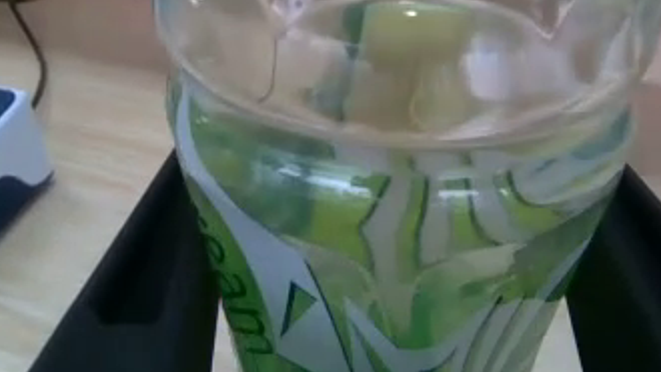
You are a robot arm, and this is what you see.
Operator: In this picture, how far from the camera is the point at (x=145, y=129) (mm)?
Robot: 473 mm
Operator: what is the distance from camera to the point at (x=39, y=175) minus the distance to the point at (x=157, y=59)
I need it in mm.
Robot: -138 mm
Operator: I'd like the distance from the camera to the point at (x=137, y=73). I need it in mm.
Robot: 535 mm
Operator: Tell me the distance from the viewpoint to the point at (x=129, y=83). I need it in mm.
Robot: 524 mm
